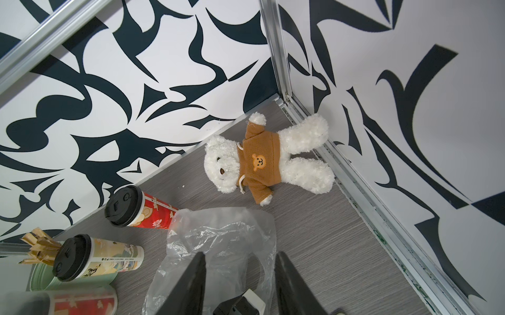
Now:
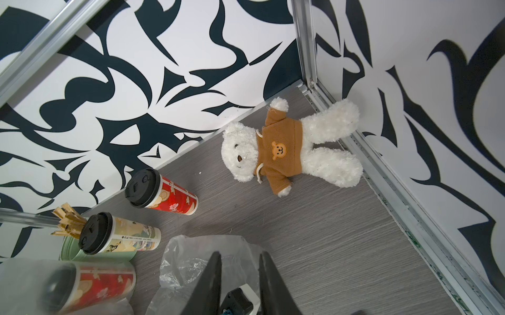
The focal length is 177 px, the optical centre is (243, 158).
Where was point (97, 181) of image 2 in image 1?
[71, 201]
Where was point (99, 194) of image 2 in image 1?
[74, 214]
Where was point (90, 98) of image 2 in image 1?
[65, 115]
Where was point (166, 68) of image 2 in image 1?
[145, 85]
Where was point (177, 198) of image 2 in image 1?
[160, 214]
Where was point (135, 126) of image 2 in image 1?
[114, 142]
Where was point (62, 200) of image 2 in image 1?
[32, 225]
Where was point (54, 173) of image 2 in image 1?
[21, 195]
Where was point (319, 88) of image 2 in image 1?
[294, 101]
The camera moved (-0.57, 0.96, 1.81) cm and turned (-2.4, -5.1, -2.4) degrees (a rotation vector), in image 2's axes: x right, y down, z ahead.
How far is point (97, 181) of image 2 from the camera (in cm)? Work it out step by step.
In image 1: (71, 201)
Lens distortion: small
Corrected for the turn = (71, 201) rotated by (2.4, 5.1, 2.4) degrees = (99, 184)
Disparity in y = 184 - 181 = 3 px, too small to triangulate
Depth by eye ≈ 68.2 cm
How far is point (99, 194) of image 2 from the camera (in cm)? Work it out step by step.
In image 1: (74, 214)
Lens distortion: small
Corrected for the turn = (74, 214) rotated by (2.4, 5.1, 2.4) degrees = (102, 196)
Disparity in x = 102 - 99 = 3 px, too small to triangulate
Depth by eye ≈ 73.8 cm
